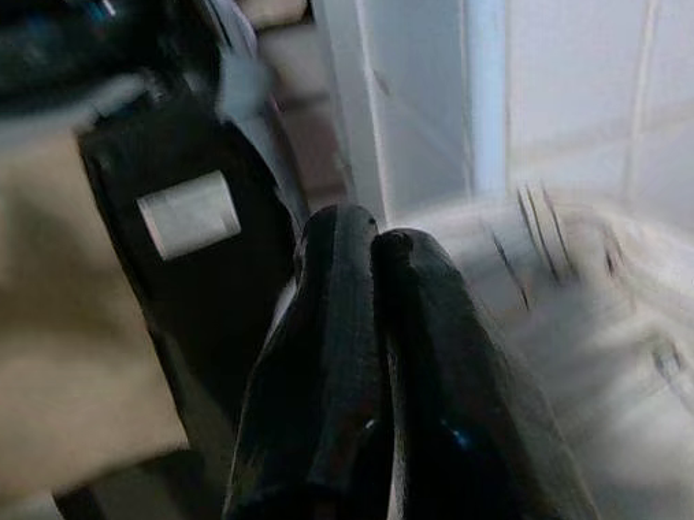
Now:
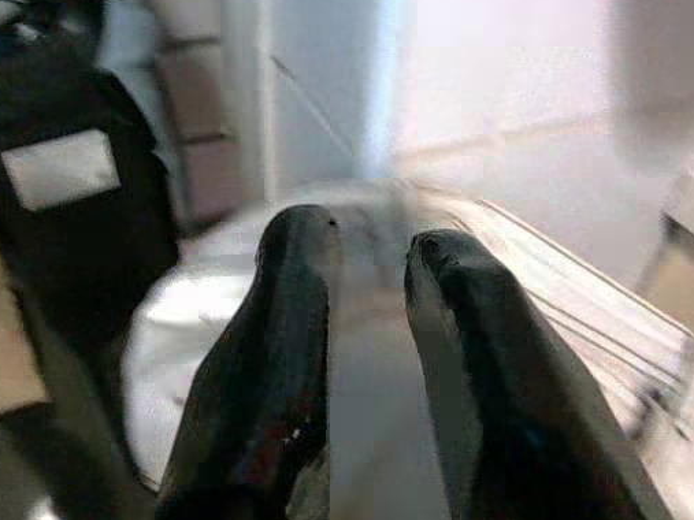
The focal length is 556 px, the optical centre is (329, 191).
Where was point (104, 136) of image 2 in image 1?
[224, 178]
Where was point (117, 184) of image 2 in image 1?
[238, 227]
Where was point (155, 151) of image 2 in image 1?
[275, 193]
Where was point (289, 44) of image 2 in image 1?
[392, 60]
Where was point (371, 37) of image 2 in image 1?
[471, 22]
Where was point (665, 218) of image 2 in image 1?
out of view
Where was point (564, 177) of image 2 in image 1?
out of view
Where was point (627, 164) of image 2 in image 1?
out of view
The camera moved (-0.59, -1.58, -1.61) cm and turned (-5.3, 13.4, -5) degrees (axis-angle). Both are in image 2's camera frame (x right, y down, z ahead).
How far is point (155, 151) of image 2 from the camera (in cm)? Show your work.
In image 1: (275, 193)
Lens distortion: small
With the camera's turn undone = (275, 193) rotated by (5.3, -13.4, 5) degrees = (140, 129)
Parallax in y = 129 - 151 = -22 px
Pixels from centre = 129 - 191 = -62 px
Depth = (focal length * move down - pixels from centre * move ahead) / parallax = (556 * (-1.58) - (-62) * (-1.61)) / (-22) = (-878.48 - 99.82) / (-22) = -978.3 / (-22) = 44.5 cm
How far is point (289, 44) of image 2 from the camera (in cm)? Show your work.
In image 1: (392, 60)
Lens distortion: small
With the camera's turn undone = (392, 60) rotated by (5.3, -13.4, 5) degrees = (275, 5)
Parallax in y = 5 - 44 = -39 px
Pixels from centre = 5 - 191 = -186 px
Depth = (focal length * move down - pixels from centre * move ahead) / parallax = (556 * (-1.58) - (-186) * (-1.61)) / (-39) = (-878.48 - 299.46) / (-39) = -1177.94 / (-39) = 30.2 cm
